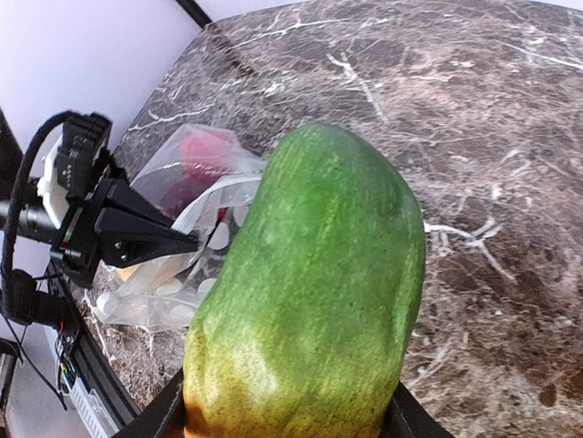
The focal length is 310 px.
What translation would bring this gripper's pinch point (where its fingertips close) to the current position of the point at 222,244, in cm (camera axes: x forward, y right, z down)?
(23.1, -6.4, -2.6)

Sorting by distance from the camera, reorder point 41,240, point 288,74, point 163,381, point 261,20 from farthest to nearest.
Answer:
point 261,20 > point 288,74 > point 41,240 > point 163,381

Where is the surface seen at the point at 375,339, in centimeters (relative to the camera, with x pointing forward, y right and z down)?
(6.5, 2.1, 2.7)

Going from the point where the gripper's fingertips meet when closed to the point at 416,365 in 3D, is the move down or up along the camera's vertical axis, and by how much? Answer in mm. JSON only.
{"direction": "down", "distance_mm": 57}

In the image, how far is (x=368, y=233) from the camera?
2.86 inches

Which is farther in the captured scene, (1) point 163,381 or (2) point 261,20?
(2) point 261,20

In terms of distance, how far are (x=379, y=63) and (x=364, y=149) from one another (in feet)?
1.061

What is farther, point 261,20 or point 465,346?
point 261,20

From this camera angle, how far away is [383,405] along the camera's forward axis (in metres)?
0.064

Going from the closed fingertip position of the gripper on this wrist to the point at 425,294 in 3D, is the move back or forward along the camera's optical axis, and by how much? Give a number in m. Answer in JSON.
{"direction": "forward", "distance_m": 0.129}

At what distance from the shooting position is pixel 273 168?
0.282 ft

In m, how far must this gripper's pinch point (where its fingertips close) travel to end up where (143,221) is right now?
0.166

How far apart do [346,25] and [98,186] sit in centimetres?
41.1

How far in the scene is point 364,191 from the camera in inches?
3.02

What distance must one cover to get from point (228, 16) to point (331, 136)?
787mm

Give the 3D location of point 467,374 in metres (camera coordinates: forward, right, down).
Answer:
(0.181, 0.134, 0.112)

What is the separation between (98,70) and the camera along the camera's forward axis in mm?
580

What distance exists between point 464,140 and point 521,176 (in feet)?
0.214

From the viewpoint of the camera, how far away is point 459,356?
7.47 inches

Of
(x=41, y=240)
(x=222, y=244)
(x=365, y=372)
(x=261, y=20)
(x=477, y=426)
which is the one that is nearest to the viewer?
(x=365, y=372)

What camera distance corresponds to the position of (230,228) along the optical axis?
0.331 meters

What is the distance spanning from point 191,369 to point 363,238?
52mm

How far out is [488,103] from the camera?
251mm

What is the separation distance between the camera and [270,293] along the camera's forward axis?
6.6cm

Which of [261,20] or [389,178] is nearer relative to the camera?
[389,178]

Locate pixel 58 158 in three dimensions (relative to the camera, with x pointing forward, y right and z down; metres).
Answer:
(0.142, -0.126, -0.034)

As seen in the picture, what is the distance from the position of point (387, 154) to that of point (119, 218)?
0.797 ft
